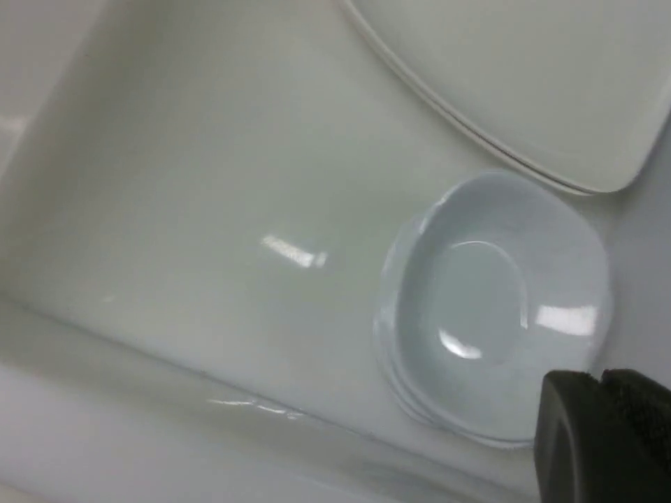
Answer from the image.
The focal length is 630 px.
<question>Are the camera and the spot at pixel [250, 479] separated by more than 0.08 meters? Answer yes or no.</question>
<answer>Yes</answer>
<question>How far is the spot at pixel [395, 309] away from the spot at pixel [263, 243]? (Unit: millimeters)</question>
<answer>82 millimeters</answer>
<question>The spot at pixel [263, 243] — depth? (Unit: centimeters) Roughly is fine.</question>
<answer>34 centimeters</answer>
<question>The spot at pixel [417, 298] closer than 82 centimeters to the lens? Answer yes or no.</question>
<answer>Yes</answer>
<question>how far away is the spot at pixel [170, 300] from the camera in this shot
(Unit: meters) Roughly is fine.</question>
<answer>0.32 meters</answer>
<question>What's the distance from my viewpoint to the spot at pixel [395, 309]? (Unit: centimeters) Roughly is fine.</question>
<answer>31 centimeters</answer>
